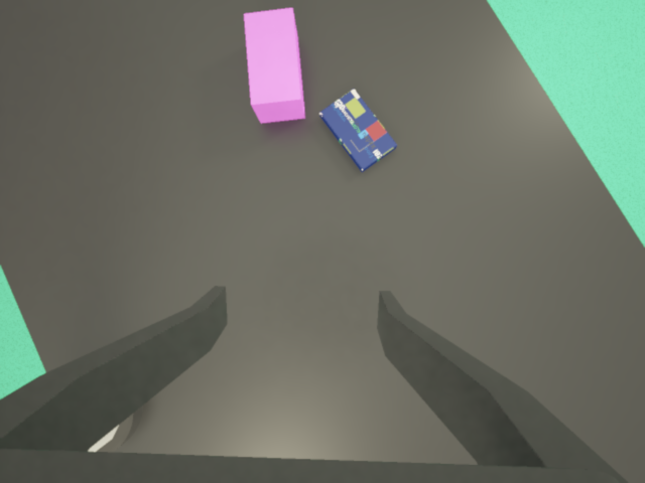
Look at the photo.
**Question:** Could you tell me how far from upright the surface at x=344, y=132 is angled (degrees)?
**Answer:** about 89 deg

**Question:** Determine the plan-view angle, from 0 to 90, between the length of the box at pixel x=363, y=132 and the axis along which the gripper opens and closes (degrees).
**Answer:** about 53 deg

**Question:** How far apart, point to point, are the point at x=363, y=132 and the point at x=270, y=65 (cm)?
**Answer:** about 11.5cm

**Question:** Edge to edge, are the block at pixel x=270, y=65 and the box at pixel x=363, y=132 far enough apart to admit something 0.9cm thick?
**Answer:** yes

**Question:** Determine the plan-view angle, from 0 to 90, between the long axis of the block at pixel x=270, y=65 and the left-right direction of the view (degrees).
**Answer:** about 85 deg

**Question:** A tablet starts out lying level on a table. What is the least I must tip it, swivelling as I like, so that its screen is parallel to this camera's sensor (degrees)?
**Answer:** about 5 deg

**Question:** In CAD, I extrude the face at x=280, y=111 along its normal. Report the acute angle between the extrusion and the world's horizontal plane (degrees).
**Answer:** about 0 deg

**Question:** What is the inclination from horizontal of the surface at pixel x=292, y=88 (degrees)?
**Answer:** about 0 deg

